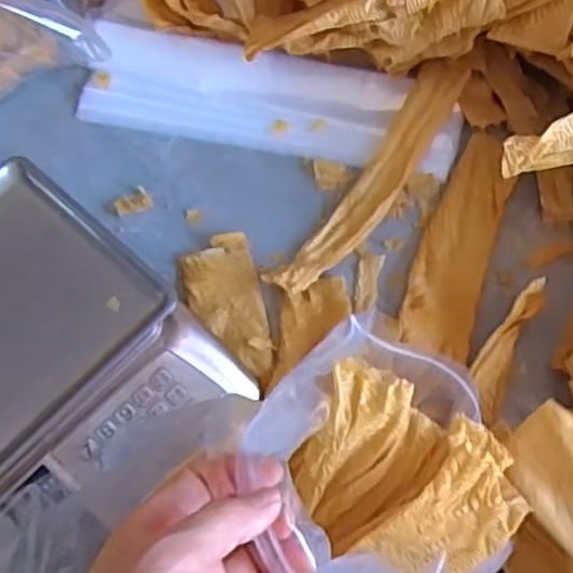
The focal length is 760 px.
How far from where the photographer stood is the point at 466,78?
0.79 m

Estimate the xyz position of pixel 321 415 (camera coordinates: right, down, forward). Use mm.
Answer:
(23, 83, 502)

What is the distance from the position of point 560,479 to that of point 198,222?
450mm

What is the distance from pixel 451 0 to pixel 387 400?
404 mm

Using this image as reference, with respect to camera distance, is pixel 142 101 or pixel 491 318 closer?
pixel 491 318

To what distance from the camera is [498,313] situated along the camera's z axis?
739 mm

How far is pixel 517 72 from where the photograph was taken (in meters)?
0.80

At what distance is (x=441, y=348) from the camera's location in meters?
0.72

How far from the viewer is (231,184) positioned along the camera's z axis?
0.85 m

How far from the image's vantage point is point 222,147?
0.84 metres

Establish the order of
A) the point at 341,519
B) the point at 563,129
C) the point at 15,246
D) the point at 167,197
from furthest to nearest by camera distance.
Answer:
1. the point at 167,197
2. the point at 15,246
3. the point at 563,129
4. the point at 341,519

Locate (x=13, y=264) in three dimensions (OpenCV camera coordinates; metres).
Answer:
(-0.247, -0.021, 0.720)

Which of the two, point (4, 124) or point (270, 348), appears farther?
point (4, 124)

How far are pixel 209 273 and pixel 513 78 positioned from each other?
38.8 cm

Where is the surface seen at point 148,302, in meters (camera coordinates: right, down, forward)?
(-0.117, 0.013, 0.669)

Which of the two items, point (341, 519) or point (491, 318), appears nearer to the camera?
point (341, 519)

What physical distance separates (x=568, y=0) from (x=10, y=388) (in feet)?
2.04

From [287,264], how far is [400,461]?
0.28 metres

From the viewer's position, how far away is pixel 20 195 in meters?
0.72

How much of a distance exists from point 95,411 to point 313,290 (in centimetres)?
23.2

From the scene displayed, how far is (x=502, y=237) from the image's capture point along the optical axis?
789 mm

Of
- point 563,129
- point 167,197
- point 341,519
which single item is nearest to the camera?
point 341,519

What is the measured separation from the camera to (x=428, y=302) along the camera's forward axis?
74.2 centimetres
